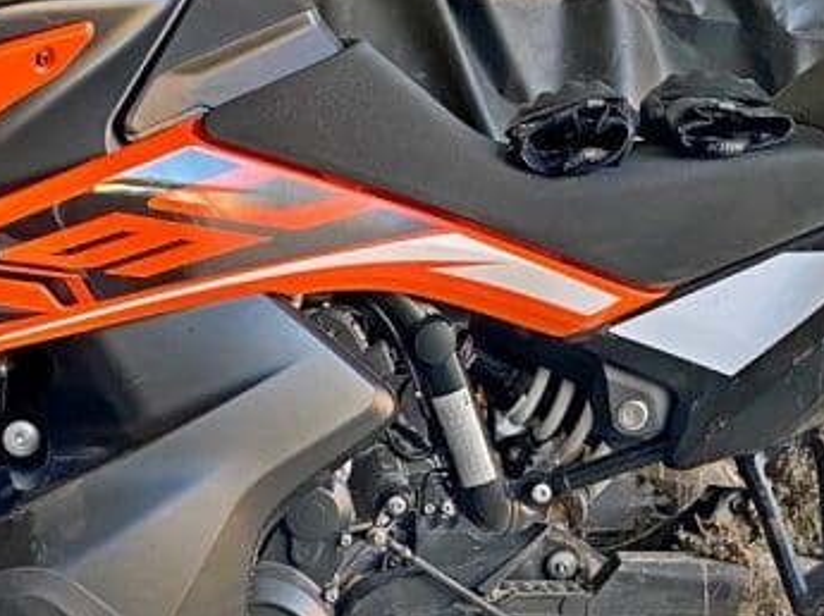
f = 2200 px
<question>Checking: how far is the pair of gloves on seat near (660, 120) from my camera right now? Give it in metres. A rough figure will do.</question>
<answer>~2.0m</answer>
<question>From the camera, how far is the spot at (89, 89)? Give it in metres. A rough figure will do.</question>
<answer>~1.8m</answer>
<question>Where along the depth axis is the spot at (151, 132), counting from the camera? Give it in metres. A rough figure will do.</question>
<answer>~1.8m</answer>
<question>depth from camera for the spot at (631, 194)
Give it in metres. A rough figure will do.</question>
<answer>~1.9m</answer>
